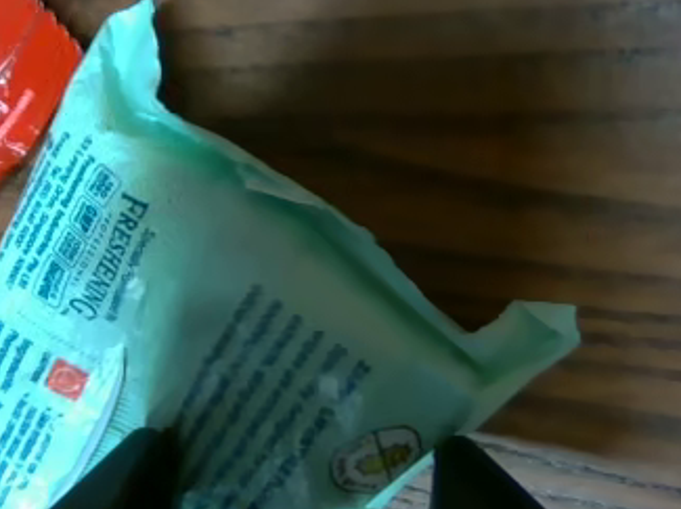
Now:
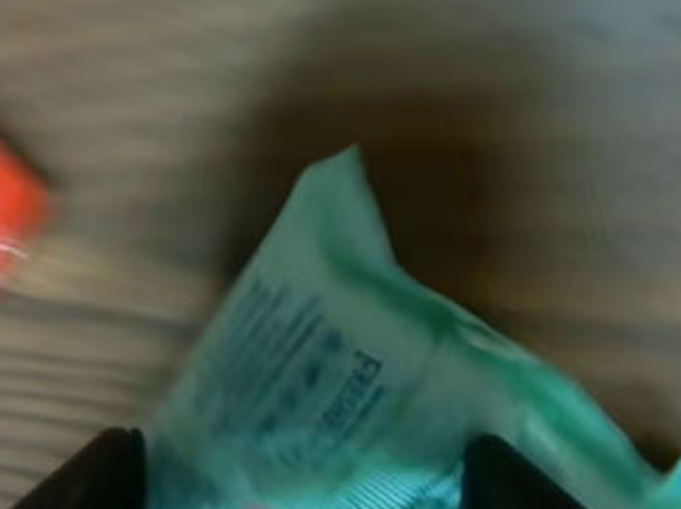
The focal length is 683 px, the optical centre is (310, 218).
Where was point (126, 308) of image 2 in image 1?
hidden
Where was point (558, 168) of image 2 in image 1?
[667, 32]
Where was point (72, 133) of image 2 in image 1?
out of view
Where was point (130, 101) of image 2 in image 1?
out of view
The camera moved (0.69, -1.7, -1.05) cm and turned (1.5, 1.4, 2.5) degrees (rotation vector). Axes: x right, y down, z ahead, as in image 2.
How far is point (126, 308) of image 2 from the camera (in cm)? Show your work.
Same point in image 1: hidden, so can't triangulate
Depth by eye ≈ 12.3 cm
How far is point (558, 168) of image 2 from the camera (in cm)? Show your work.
Same point in image 1: (667, 32)
Lens distortion: small
Corrected for the turn = (667, 32) rotated by (-1.5, -1.4, -2.5) degrees = (636, 39)
Parallax in y = 39 − 168 = -129 px
Pixels from centre = 39 − 218 = -179 px
Depth = (focal length × move down − pixels from centre × move ahead) ÷ parallax = (683 × (-1.7) − (-179) × (-1.05)) ÷ (-129) = (-1161.1 − 187.95) ÷ (-129) = -1349.05 ÷ (-129) = 10.5 cm
